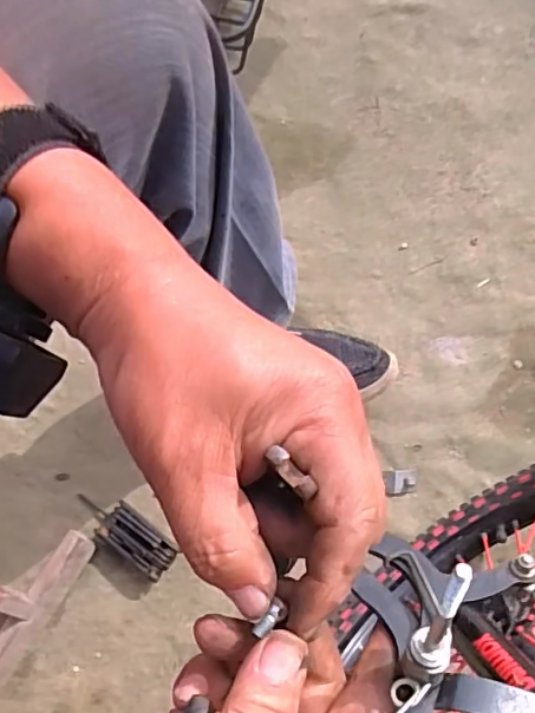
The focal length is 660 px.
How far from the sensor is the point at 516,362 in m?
0.741

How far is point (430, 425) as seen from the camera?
726 millimetres

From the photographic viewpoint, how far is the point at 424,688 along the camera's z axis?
216mm

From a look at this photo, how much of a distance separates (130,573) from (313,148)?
54.5 centimetres

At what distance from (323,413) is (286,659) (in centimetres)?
8.1

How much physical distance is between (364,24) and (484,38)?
0.151m

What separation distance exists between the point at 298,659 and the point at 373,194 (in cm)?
69.2

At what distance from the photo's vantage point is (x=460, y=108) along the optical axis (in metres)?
0.839

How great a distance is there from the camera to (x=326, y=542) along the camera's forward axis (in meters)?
0.204

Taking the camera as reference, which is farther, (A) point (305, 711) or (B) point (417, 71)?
(B) point (417, 71)

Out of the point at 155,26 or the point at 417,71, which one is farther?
the point at 417,71

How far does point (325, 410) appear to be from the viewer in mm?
210

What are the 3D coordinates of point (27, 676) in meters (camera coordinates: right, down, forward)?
(-0.248, 0.335, 0.669)

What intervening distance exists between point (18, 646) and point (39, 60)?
1.894ft

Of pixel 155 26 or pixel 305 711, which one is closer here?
pixel 305 711

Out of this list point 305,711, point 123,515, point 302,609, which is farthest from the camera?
point 123,515

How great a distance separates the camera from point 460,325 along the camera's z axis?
0.762 meters

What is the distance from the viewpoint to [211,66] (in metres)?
0.372

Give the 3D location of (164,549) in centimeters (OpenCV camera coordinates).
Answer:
(-10.7, 20.6, 68.4)

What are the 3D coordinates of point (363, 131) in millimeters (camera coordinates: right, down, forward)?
(122, -270, 847)

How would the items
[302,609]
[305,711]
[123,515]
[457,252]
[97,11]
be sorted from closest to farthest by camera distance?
[302,609] < [305,711] < [97,11] < [123,515] < [457,252]

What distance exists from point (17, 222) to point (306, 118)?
67.3 centimetres

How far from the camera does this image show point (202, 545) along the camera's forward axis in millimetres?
205
